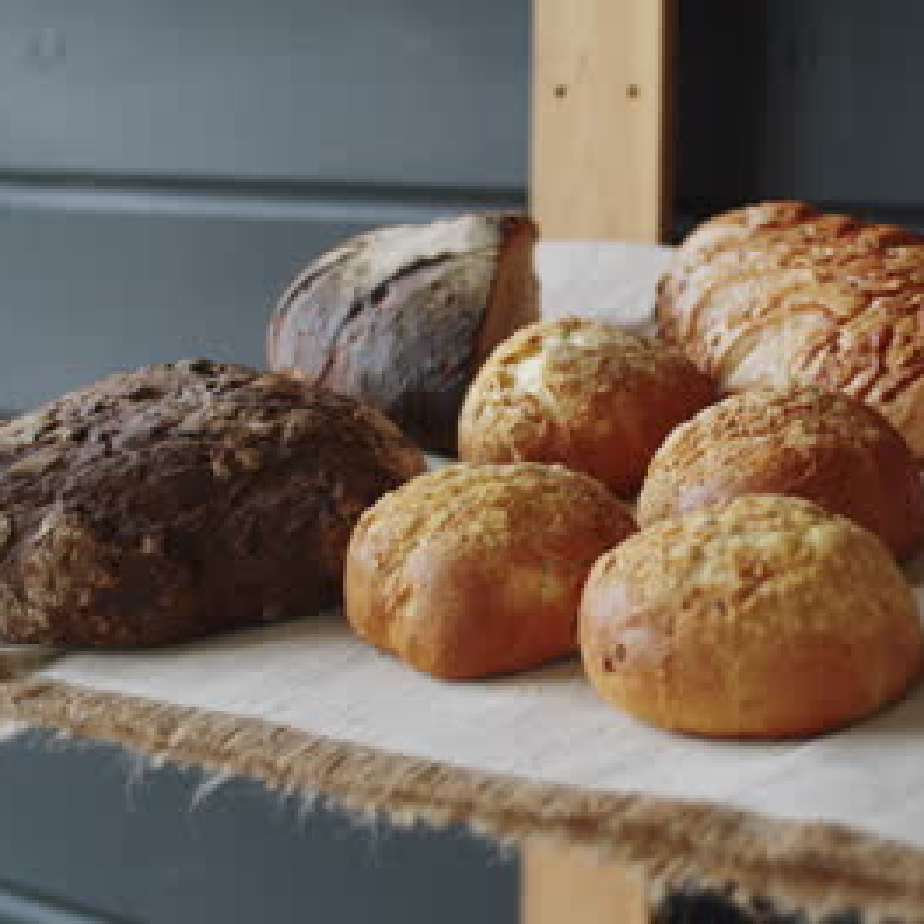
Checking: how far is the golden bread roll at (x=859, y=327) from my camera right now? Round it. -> 45 inches
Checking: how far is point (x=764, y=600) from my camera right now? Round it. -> 36 inches
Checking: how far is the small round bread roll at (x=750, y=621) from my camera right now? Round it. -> 36 inches
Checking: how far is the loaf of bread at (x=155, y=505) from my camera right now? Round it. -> 40 inches
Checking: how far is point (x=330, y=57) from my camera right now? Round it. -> 61 inches
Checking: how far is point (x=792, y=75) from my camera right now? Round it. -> 53 inches
